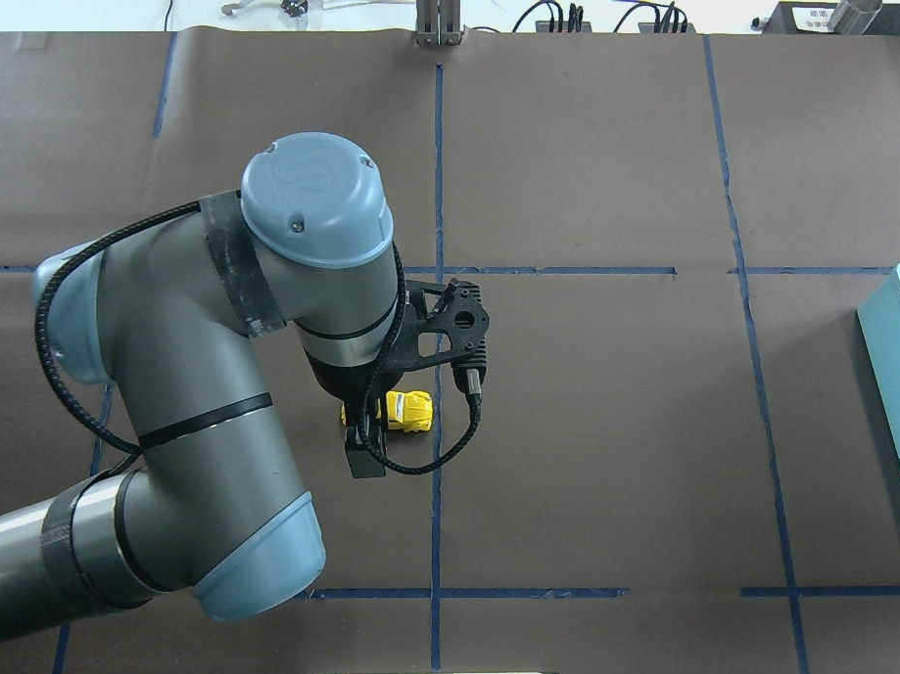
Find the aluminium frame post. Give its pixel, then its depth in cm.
(437, 22), 99.1 cm
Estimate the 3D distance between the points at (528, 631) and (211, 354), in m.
0.527
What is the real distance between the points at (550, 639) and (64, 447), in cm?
60.6
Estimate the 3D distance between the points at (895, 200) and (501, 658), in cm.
80.0
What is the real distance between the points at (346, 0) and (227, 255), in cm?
101.1
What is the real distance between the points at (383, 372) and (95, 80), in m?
0.818
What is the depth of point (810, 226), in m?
0.928
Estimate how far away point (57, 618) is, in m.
0.392
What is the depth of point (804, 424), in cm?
82.7
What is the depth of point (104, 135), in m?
0.974
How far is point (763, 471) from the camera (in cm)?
80.6
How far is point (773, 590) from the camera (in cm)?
76.0
